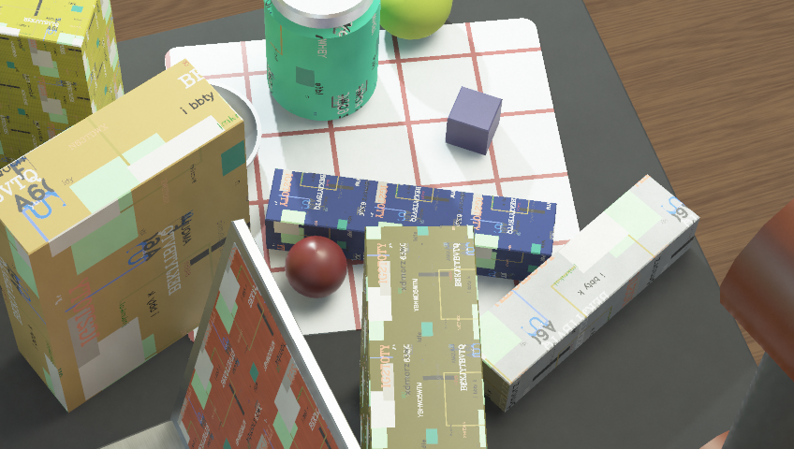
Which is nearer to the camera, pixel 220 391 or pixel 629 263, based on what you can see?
pixel 220 391

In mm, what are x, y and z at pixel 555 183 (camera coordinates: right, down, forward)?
(115, -29, 1376)

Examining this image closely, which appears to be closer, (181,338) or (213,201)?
(213,201)

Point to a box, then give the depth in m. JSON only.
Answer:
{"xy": [361, 203], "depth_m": 1.315}

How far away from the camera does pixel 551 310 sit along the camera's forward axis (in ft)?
4.180

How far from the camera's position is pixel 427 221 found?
1.309 m

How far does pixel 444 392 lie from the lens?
106.1 centimetres

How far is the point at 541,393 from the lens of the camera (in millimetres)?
1287

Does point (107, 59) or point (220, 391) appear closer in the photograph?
point (220, 391)

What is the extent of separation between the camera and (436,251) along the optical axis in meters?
1.109

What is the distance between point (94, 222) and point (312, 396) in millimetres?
177

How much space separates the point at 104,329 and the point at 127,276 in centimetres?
4.9

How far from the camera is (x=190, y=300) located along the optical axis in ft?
4.160

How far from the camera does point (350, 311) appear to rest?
1.314m

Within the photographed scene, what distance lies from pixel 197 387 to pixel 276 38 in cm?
27.1

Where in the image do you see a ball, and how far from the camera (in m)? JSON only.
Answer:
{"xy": [316, 267], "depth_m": 1.286}

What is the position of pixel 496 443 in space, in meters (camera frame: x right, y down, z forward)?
(0.066, 0.146, 1.266)

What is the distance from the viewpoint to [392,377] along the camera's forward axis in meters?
1.065

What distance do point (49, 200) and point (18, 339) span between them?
18.5 cm
